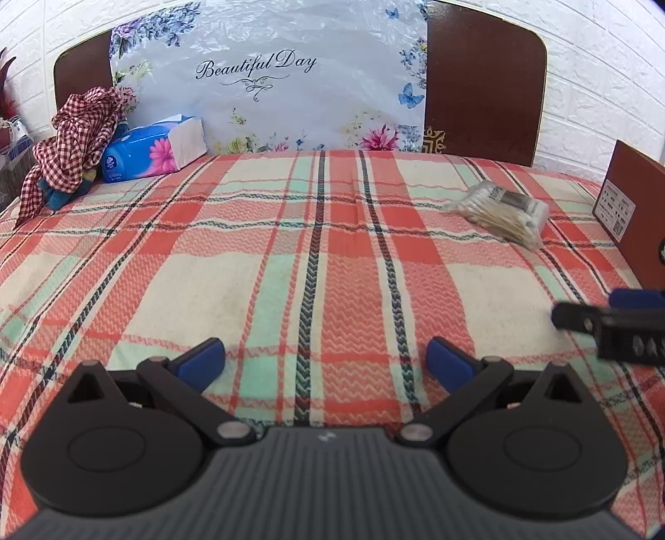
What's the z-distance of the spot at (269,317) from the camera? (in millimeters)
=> The camera is 164 mm from the spot at (269,317).
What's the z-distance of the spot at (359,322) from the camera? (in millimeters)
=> The camera is 162 mm from the spot at (359,322).
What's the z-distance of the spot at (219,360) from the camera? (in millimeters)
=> The camera is 130 mm from the spot at (219,360).
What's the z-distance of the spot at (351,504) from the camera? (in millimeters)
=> The camera is 41 mm from the spot at (351,504).
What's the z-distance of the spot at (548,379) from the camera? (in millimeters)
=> The camera is 69 mm from the spot at (548,379).
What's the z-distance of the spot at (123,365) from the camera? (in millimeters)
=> The camera is 133 mm from the spot at (123,365).
